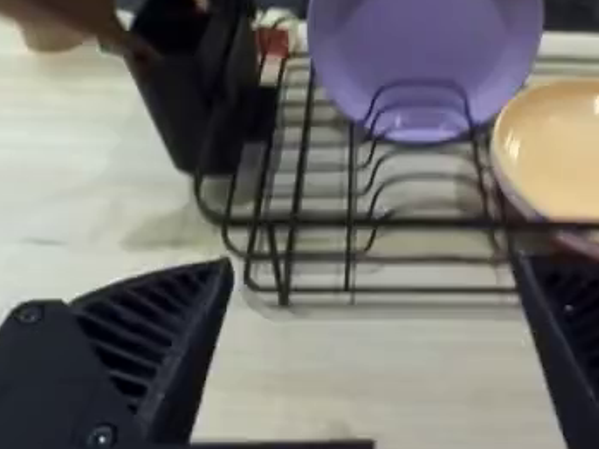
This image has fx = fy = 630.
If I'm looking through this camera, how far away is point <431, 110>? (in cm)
About 49.9 centimetres.
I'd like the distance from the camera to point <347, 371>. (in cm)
About 37.6 centimetres from the camera.
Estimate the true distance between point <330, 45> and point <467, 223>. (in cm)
22.2 centimetres or so.
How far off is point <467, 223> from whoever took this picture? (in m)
Somewhere near 0.322 metres.
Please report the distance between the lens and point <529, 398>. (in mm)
I'd estimate 355 millimetres.
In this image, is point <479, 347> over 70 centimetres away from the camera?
no
